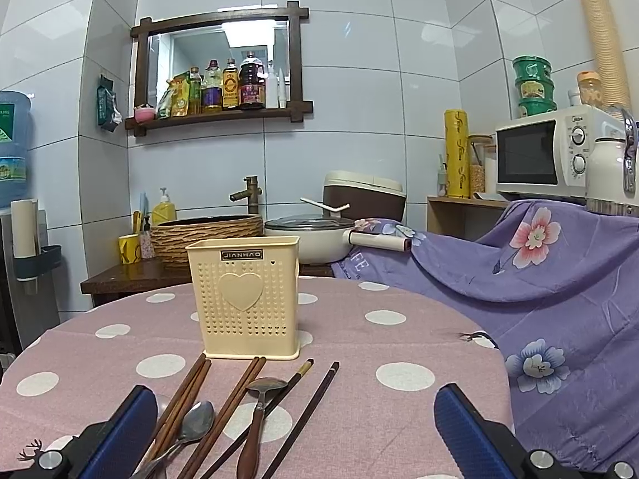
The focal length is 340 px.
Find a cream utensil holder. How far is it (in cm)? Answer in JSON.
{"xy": [245, 280], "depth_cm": 42.3}
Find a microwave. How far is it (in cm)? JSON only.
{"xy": [544, 151], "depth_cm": 72.5}
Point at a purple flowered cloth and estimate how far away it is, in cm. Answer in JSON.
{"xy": [559, 280], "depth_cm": 55.0}
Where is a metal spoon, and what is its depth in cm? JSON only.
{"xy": [249, 459], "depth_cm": 25.3}
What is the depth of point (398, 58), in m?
1.219
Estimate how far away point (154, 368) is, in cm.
42.9
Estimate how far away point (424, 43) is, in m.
1.196
